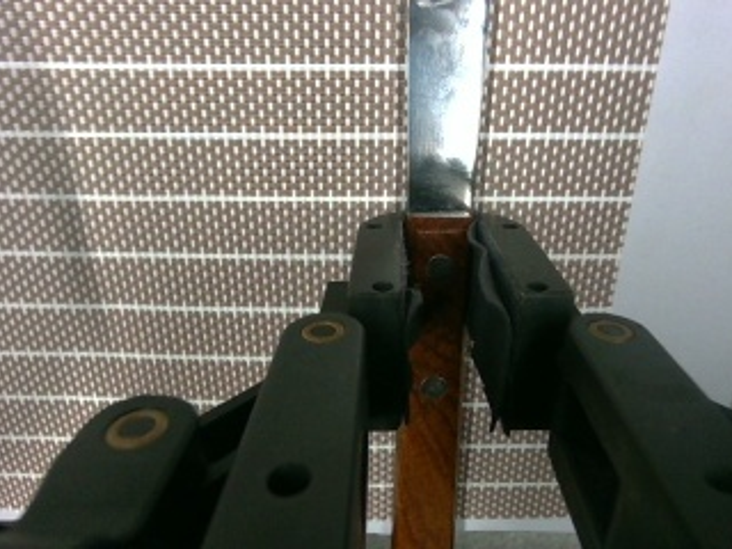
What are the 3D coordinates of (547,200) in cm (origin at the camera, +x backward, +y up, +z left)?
(-10.3, 1.6, -3.9)

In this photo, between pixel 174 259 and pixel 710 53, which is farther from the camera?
pixel 174 259

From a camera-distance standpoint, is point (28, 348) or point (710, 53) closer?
point (710, 53)

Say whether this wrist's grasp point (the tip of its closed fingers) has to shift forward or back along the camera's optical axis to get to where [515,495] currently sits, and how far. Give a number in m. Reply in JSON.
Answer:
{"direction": "forward", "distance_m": 0.022}

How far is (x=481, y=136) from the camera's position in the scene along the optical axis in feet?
0.33

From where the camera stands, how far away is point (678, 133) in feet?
0.32

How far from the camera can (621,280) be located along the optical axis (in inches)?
4.31

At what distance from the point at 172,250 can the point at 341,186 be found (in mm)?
40

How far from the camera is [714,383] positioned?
0.391ft

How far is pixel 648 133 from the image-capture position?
3.79 inches

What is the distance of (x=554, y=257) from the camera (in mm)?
108

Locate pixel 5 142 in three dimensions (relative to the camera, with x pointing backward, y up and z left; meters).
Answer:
(-0.104, 0.026, 0.072)

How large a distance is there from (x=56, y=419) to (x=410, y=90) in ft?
0.39

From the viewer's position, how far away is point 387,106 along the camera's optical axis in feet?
0.32

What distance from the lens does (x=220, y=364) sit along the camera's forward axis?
0.12 meters

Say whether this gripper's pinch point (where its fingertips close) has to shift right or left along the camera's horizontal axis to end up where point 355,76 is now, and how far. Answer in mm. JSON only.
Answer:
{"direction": "left", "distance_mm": 20}

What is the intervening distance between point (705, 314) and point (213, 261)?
0.12 m

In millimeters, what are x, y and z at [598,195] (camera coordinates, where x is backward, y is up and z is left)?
(-102, 17, -49)

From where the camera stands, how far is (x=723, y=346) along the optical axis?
0.12 metres

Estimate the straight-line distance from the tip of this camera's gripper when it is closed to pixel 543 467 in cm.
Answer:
6.0

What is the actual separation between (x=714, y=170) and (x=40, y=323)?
0.15 m

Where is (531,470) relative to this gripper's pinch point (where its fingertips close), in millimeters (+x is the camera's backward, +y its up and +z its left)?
(-19, -50, -26)

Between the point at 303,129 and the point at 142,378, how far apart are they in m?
0.07

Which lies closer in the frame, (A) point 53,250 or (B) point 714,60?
(B) point 714,60
